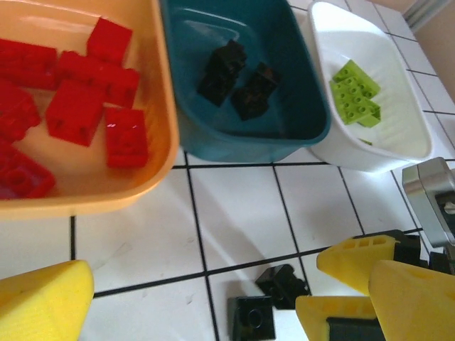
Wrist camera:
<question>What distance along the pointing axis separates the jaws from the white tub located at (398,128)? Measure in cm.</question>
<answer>30.8</answer>
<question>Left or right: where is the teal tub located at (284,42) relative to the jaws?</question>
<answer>right</answer>
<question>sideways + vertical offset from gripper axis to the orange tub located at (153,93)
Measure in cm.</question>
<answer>6.7 left and 2.4 up</answer>
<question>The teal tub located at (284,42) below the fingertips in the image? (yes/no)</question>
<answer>no</answer>
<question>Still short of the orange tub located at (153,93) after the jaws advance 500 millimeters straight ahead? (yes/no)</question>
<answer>no</answer>
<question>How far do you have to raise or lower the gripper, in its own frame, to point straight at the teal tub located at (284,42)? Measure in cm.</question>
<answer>6.2 up</answer>
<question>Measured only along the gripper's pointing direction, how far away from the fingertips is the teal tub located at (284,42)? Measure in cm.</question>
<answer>31.5</answer>
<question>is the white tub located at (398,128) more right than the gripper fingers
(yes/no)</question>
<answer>yes</answer>
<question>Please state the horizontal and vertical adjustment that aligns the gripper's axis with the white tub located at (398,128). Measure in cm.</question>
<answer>23.7 right and 4.6 down</answer>
